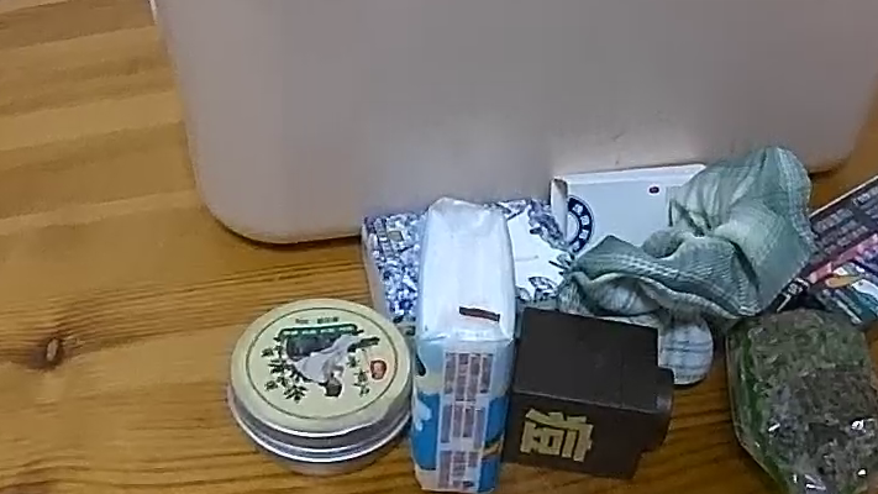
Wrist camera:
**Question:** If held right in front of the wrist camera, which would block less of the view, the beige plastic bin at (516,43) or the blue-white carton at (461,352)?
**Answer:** the blue-white carton

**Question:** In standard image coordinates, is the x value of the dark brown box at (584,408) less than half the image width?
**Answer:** no

